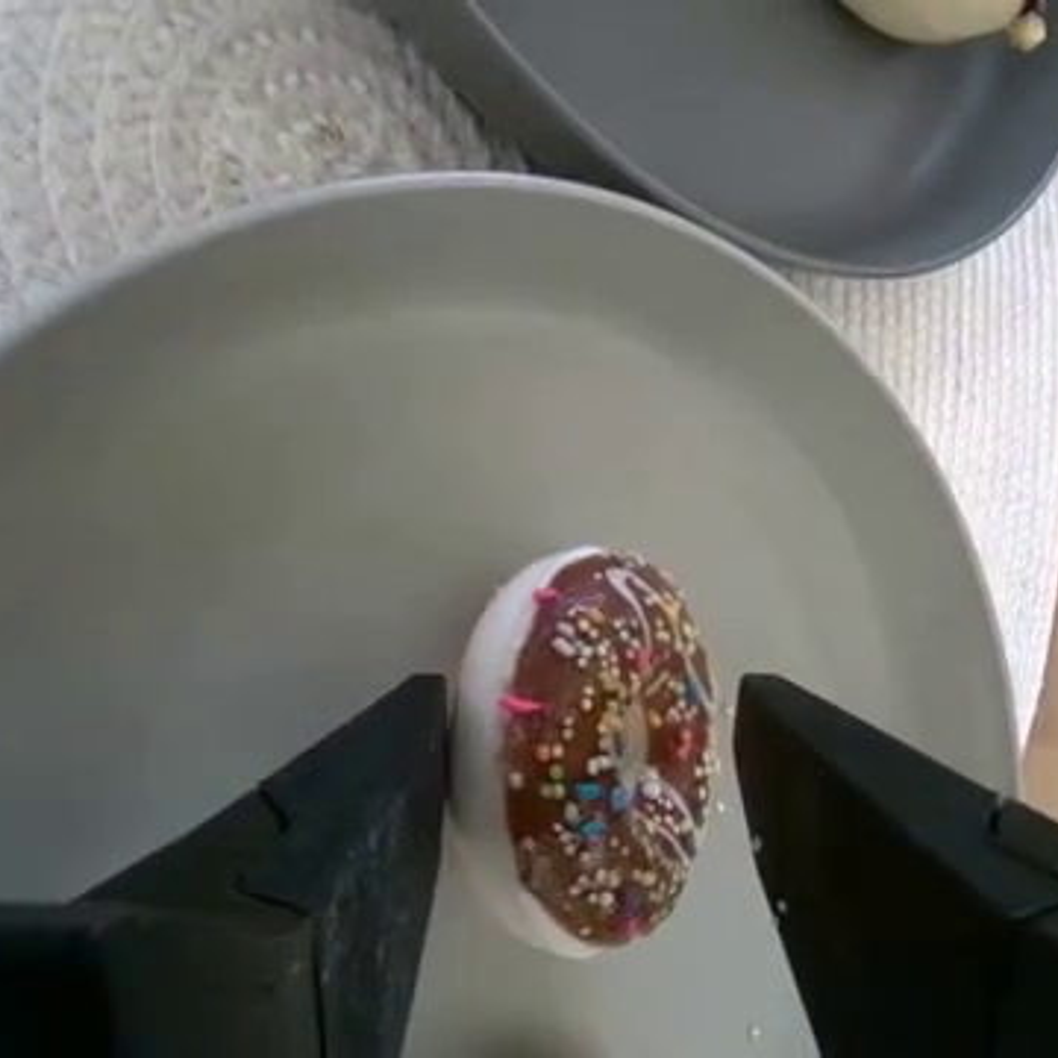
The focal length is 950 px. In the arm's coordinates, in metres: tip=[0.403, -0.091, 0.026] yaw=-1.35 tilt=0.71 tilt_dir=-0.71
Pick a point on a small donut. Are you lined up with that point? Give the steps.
Small donut: pixel (586, 753)
Going straight down, the gripper lands at: (580, 706)
Gap right in the picture ≈ -0.003 m
Gap up in the picture ≈ -0.004 m
Picture right, in the arm's axes = (cos(yaw), sin(yaw)) = (cos(-1.35), sin(-1.35)) = (0.219, -0.976)
Picture up, in the arm's axes = (-sin(yaw), cos(yaw)) = (0.976, 0.219)
Move = gap right × picture right + gap up × picture up = -0.003 × (0.219, -0.976) + (-0.004) × (0.976, 0.219) = (-0.005, 0.002) m
Target = tip + move = (0.403, -0.091) + (-0.005, 0.002) = (0.398, -0.089) m
Length of the move = √((-0.005)² + 0.002²) = 0.005 m
Lined up (within 0.02 m)? 0.005 < 0.02, so yes
